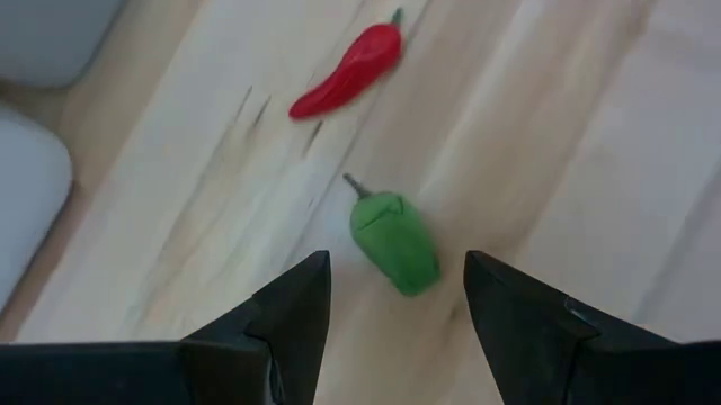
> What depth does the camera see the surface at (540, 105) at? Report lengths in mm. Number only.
137
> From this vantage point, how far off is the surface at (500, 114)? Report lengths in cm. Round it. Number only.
14
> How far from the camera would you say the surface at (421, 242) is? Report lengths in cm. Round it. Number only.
12
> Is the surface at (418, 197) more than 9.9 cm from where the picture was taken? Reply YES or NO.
YES
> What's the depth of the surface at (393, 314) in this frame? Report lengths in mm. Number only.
140
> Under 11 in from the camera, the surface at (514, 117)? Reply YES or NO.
YES
